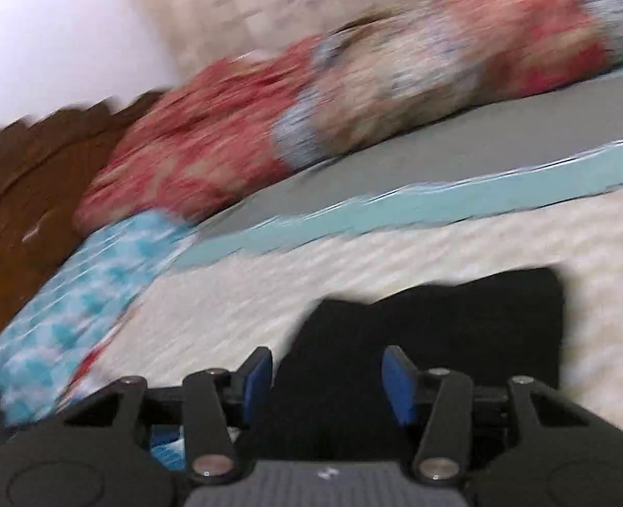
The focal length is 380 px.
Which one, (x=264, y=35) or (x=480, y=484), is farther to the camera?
(x=264, y=35)

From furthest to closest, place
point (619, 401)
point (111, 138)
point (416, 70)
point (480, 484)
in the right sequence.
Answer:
point (111, 138), point (416, 70), point (619, 401), point (480, 484)

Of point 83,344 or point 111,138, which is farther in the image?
point 111,138

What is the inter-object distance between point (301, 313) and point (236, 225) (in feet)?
1.32

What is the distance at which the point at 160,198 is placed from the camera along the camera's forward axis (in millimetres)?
943

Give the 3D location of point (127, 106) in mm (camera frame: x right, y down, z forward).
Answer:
(-680, -543, 1230)

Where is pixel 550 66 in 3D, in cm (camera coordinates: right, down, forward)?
(38.7, -31.4, 48.9)

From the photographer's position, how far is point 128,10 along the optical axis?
1258mm

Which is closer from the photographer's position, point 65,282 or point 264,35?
point 65,282

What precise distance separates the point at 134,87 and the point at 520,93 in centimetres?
134.5

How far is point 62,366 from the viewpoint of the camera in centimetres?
62.8

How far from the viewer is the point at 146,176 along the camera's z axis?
0.98 metres

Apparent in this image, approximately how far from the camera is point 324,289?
1.456 ft

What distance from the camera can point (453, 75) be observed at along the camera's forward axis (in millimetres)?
569

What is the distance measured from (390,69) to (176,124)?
714 mm

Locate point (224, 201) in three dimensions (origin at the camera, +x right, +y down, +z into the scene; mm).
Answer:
(-205, -123, 882)

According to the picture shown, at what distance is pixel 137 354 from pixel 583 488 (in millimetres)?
636

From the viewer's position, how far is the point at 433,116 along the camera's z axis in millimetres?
633

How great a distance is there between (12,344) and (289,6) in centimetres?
133.6

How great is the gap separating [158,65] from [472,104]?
4.355 feet

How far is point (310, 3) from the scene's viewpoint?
114.5 centimetres

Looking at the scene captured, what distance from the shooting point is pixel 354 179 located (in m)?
0.64

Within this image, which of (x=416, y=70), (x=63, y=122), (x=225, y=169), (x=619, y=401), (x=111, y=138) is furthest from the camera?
(x=111, y=138)
